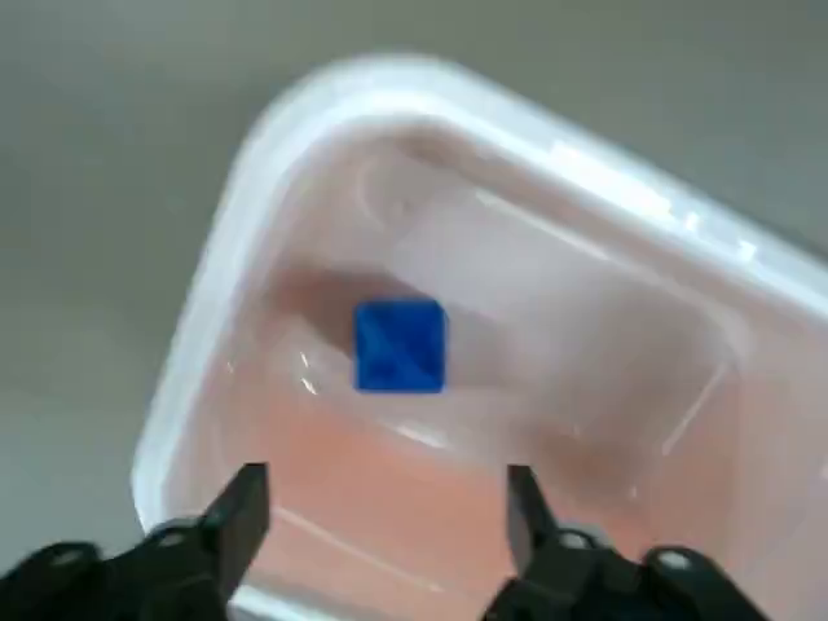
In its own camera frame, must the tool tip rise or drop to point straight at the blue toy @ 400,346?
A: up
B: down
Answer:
A
